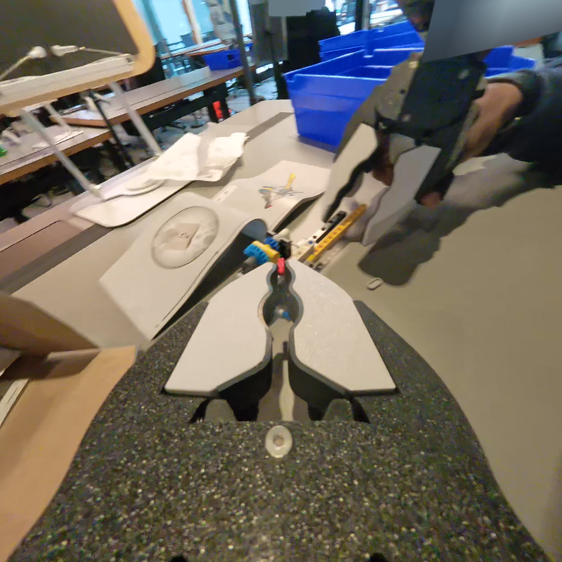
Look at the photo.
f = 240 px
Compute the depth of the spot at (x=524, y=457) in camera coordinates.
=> Around 12.9 cm.
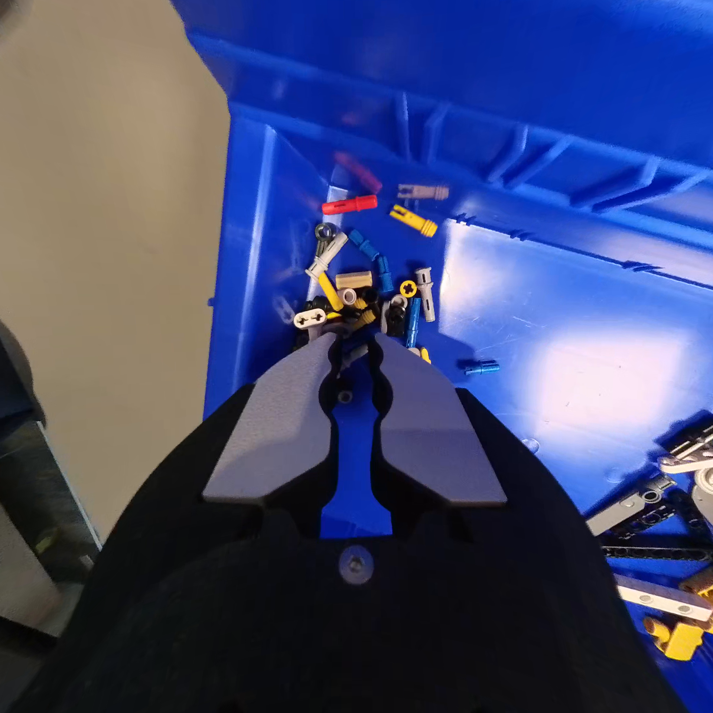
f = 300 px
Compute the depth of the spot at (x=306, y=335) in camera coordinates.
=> Around 14.4 cm.
